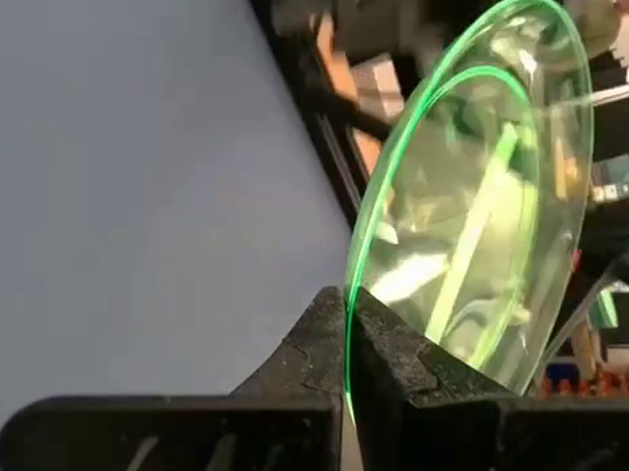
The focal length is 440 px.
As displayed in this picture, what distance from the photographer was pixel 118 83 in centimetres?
28.4

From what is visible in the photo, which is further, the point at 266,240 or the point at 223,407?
the point at 266,240

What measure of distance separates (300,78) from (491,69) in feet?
1.075

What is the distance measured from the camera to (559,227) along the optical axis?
0.634 ft

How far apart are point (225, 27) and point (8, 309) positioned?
295mm

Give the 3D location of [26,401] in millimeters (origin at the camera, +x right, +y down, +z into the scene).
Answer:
(-142, 82, 209)

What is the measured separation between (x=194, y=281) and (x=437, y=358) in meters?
0.267

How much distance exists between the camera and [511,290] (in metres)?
0.188

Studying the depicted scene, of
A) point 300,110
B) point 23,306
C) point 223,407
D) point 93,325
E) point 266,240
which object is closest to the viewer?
point 223,407

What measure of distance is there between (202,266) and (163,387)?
3.49 inches

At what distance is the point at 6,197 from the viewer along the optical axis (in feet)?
0.707

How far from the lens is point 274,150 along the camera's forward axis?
42.7cm

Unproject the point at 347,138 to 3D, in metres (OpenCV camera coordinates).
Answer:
(0.040, -0.117, 0.529)

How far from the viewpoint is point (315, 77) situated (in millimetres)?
471

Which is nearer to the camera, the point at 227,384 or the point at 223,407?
the point at 223,407

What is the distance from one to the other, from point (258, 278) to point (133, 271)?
0.123 m

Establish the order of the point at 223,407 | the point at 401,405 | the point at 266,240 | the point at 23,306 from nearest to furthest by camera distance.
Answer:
1. the point at 223,407
2. the point at 401,405
3. the point at 23,306
4. the point at 266,240

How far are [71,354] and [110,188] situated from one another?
0.101m

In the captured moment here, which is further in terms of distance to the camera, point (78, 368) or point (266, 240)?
point (266, 240)

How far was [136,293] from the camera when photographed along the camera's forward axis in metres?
0.272

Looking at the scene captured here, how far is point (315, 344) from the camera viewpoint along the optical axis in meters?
0.075

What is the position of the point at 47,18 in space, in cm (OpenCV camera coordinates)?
(-15.6, -12.7, 24.9)

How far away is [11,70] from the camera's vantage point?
22.8 cm
